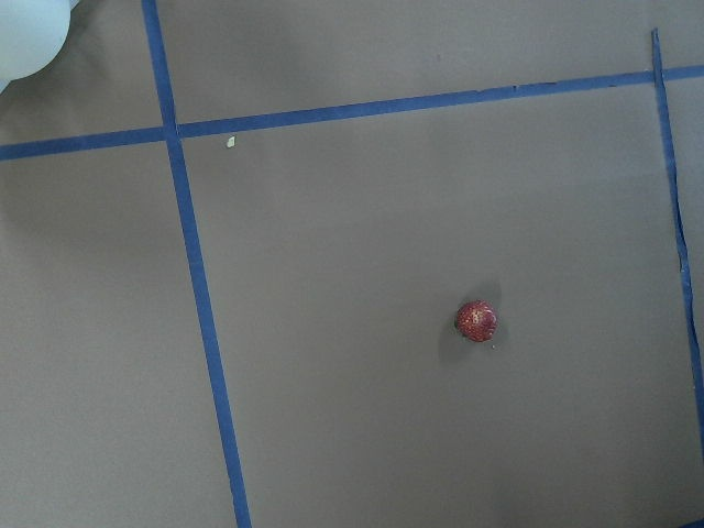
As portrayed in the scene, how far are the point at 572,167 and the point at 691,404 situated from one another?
236 mm

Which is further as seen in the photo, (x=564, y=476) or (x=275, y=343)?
(x=564, y=476)

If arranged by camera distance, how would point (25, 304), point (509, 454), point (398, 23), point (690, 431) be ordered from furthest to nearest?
point (690, 431) > point (509, 454) > point (398, 23) > point (25, 304)

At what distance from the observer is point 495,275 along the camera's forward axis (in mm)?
407

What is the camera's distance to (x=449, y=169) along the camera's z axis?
39.7 centimetres

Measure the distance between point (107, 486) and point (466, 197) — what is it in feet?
1.10

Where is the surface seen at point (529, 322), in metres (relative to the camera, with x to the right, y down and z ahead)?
(0.143, 0.045, 0.414)

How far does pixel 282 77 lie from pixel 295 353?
201 mm

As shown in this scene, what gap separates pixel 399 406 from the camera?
0.39 meters

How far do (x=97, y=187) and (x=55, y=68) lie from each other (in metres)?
0.08

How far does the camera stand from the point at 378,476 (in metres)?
0.39

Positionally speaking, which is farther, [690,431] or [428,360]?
[690,431]

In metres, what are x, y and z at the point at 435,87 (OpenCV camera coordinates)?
(0.063, -0.138, 0.393)

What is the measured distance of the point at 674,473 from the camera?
0.45 m

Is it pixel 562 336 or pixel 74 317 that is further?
pixel 562 336

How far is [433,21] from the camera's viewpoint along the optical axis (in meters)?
0.39

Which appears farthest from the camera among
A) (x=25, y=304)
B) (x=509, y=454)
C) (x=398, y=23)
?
(x=509, y=454)

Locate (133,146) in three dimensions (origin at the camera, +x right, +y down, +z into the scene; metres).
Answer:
(-0.150, -0.083, 0.351)

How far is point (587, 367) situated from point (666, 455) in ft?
0.37

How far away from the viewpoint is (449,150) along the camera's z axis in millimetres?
396

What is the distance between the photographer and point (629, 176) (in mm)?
429

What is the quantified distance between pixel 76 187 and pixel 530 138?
33.9 centimetres

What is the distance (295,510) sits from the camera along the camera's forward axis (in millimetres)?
380
